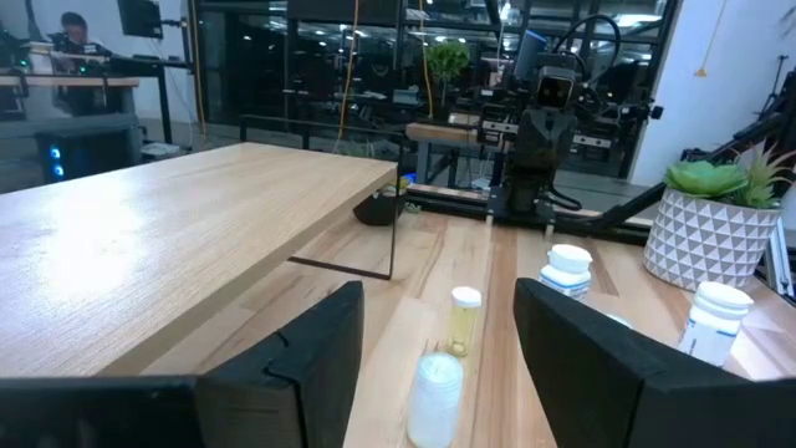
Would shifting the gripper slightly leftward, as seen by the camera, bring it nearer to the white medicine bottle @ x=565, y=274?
no
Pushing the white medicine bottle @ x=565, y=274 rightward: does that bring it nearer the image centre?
no
